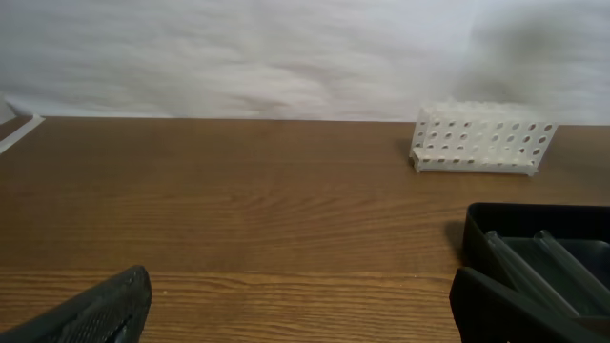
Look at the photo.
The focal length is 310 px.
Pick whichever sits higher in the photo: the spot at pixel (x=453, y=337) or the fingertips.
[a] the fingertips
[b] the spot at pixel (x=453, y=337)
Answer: a
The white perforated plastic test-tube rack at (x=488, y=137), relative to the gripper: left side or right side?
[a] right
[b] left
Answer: a
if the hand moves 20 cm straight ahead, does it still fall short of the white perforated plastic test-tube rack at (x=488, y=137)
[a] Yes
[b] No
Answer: a
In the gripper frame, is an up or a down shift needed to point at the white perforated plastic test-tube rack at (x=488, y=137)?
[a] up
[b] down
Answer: b
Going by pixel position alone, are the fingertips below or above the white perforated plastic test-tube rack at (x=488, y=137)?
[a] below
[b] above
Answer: a
